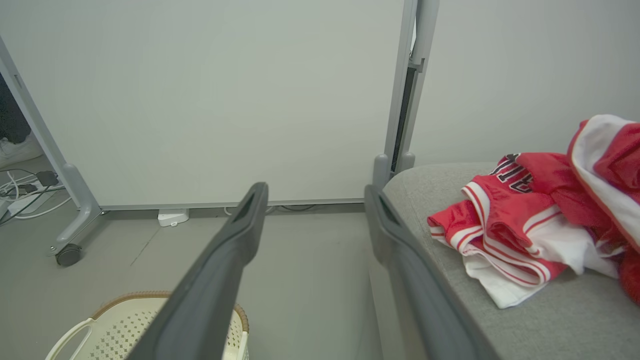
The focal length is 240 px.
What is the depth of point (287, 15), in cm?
53.0
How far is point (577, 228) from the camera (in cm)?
23.4
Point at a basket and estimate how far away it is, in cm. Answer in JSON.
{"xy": [118, 323], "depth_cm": 44.3}
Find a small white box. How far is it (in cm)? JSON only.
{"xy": [172, 216], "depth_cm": 82.4}
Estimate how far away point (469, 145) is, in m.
0.718
